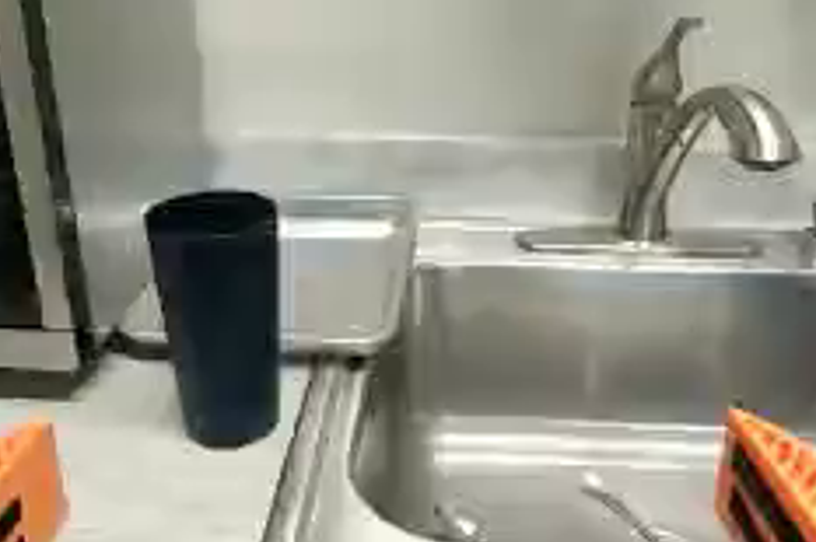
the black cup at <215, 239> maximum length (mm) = 179
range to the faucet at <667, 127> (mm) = 795
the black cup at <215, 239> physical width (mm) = 75
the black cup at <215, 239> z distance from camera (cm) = 53.8
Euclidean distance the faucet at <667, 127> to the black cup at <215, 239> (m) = 0.472
